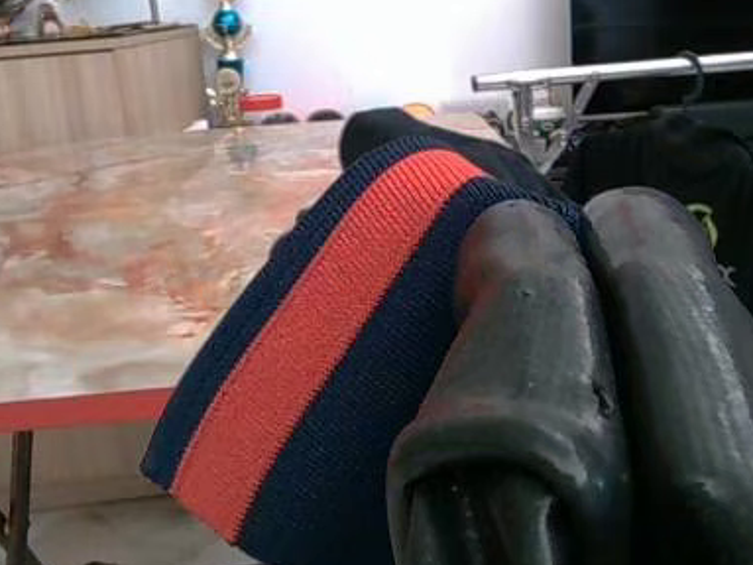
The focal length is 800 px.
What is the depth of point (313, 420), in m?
0.100
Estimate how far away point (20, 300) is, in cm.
63.3
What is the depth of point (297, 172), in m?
0.985
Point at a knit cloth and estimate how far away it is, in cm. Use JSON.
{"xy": [286, 414], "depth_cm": 10.1}
